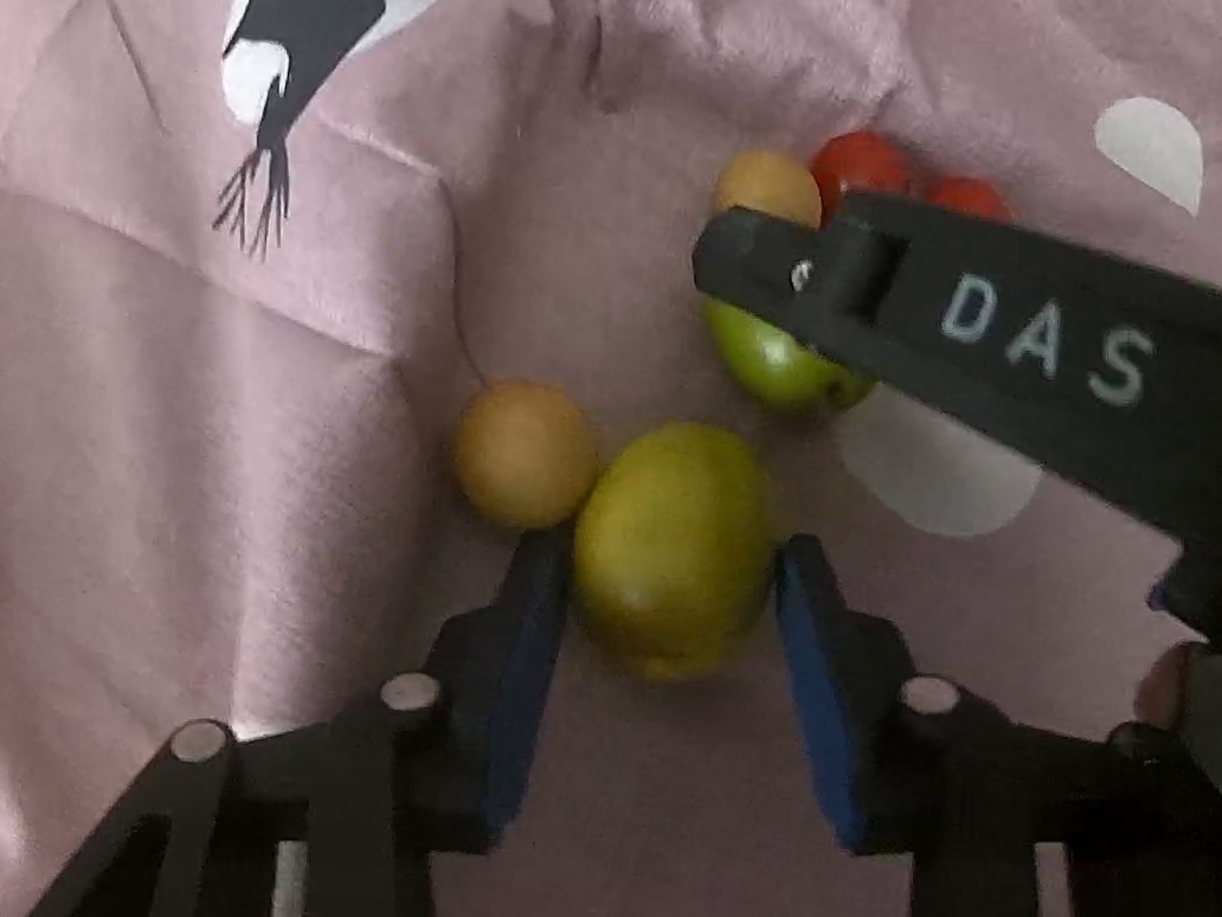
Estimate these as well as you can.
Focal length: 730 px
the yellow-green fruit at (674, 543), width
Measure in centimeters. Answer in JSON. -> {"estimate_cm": 3.2}
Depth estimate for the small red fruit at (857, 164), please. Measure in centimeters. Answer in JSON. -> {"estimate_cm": 17.2}
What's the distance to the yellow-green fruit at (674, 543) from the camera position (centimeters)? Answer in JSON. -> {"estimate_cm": 10.7}
